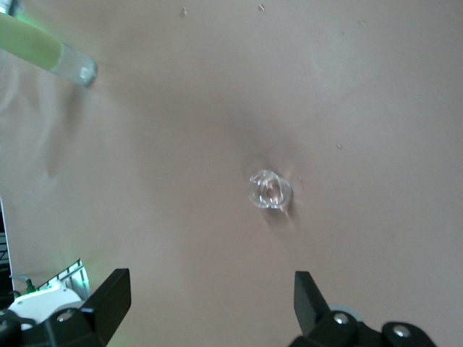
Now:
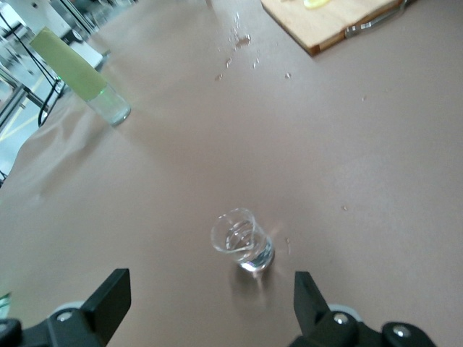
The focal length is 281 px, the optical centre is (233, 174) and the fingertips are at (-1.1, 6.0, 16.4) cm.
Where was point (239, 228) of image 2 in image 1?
[267, 183]
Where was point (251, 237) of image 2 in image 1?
[279, 189]
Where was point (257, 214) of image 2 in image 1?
[270, 161]
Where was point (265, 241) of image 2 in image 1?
[285, 185]
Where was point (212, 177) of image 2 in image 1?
[218, 132]
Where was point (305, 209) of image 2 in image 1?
[308, 151]
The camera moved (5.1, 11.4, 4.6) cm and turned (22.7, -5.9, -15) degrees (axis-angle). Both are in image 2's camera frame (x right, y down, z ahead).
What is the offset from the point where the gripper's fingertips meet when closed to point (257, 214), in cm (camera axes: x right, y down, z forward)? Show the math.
Match in image 1: (270, 161)
Lens distortion: small
With the camera's turn undone = (270, 161) rotated by (-22.7, 5.9, 15) degrees = (290, 292)
Disparity in y = 292 − 214 = 78 px
Pixels from centre = 292 − 174 = 118 px
Depth = (focal length × move down − pixels from centre × move ahead) ÷ disparity = (281 × 11.4 − 118 × 4.6) ÷ 78 = (3203.4 − 542.8) ÷ 78 = 2660.6 ÷ 78 = 34.1 cm
Right of the camera = (x − centre x) × depth ÷ focal length = (257 − 233) × 34.1 ÷ 281 = 2.9 cm
Down from the camera = (y − centre y) × depth ÷ focal length = (214 − 174) × 34.1 ÷ 281 = 4.9 cm
Offset = (right, down, depth) − fingertips = (2.9, 4.9, 34.1) − (-1.1, 6.0, 16.4) = (4.0, -1.1, 17.7) cm
Between the fingers? no
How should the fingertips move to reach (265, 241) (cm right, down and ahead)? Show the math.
Match in image 1: (285, 185)
Lens distortion: small
With the camera's turn undone = (285, 185) rotated by (-22.7, 5.9, 15) degrees = (302, 325)
Disparity in y = 325 − 241 = 84 px
Pixels from centre = 325 − 174 = 151 px
Depth = (focal length × move down − pixels from centre × move ahead) ÷ disparity = (281 × 11.4 − 151 × 4.6) ÷ 84 = (3203.4 − 694.6) ÷ 84 = 2508.8 ÷ 84 = 29.9 cm
Right of the camera = (x − centre x) × depth ÷ focal length = (265 − 233) × 29.9 ÷ 281 = 3.4 cm
Down from the camera = (y − centre y) × depth ÷ focal length = (241 − 174) × 29.9 ÷ 281 = 7.1 cm
Offset = (right, down, depth) − fingertips = (3.4, 7.1, 29.9) − (-1.1, 6.0, 16.4) = (4.5, 1.1, 13.5) cm
Between the fingers? no
